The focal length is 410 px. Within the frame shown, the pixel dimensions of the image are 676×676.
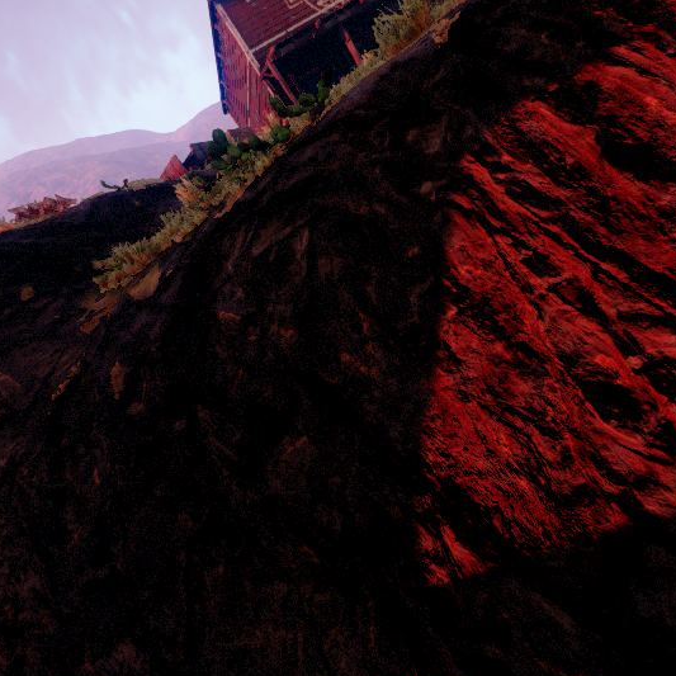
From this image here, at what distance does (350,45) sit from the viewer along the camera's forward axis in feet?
52.9

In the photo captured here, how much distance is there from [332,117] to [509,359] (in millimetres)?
2363

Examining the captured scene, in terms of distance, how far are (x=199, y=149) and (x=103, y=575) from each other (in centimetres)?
1307

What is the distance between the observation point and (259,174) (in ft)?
12.5

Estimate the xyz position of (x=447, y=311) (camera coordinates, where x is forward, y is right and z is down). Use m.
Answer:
(2.24, 0.61, -0.14)

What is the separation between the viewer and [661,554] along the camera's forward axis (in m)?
1.60

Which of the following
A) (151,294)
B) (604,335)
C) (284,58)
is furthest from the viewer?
(284,58)

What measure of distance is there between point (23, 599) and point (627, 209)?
182 inches

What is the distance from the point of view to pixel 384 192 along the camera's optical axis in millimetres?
2569

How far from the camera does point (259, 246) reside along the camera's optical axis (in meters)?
3.06

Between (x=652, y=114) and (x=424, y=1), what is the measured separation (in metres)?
2.96

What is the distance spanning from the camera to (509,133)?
7.49 feet

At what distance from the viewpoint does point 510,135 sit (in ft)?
7.48

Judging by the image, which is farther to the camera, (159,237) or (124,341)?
(159,237)

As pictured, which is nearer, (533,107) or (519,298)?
(519,298)

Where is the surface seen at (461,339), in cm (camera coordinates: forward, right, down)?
(217, 67, 1)

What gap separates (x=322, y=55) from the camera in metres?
17.7

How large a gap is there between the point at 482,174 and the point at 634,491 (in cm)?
178

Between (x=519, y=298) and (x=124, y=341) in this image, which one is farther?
(x=124, y=341)

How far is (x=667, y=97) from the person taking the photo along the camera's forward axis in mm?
1990

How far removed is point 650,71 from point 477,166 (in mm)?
904

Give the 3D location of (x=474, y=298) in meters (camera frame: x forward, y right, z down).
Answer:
(2.17, 0.74, -0.21)

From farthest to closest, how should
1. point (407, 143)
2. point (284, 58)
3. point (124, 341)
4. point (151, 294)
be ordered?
point (284, 58), point (151, 294), point (124, 341), point (407, 143)
